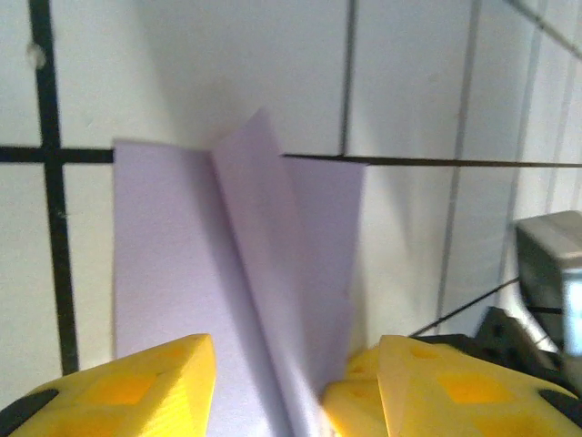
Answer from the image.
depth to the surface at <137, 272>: 3.9 inches.
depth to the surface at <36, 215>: 3.2 inches.
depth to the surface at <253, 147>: 4.6 inches.
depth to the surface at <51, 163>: 3.2 inches.
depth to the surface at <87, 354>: 3.7 inches.
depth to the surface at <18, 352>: 3.3 inches.
